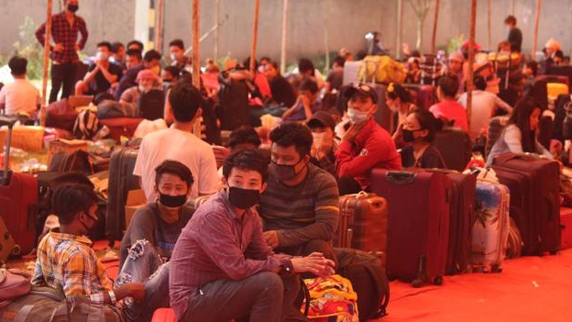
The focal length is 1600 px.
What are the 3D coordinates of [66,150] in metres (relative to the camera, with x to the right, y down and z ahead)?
(-1.82, -0.08, 13.28)

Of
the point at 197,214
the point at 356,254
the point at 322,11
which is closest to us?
the point at 197,214

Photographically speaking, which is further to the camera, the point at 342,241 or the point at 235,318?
the point at 342,241

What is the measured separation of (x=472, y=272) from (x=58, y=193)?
433cm

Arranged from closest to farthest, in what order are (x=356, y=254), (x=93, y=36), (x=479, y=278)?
1. (x=356, y=254)
2. (x=479, y=278)
3. (x=93, y=36)

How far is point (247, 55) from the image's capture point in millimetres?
35909

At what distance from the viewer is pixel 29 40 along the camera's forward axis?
94.2ft

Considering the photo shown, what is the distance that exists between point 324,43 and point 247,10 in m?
3.85

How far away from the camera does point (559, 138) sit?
59.4 ft

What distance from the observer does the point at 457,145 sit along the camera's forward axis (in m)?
14.1

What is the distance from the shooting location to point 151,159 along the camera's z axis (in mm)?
9418

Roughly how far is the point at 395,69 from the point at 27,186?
10155mm

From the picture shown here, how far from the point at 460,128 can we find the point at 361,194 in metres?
4.87

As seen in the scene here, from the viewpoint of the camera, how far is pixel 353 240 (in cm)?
958

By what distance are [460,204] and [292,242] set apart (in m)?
2.32

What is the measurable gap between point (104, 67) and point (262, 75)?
208 centimetres

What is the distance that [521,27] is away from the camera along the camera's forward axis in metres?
44.7

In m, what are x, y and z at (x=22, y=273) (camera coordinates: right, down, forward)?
(-1.17, 0.50, 7.11)

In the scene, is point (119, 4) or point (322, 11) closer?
point (119, 4)

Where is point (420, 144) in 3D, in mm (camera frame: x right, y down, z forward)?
(937, -115, 11172)

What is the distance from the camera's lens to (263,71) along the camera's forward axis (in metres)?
23.5

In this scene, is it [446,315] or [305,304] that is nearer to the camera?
[305,304]

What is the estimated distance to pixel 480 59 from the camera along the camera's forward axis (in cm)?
2140
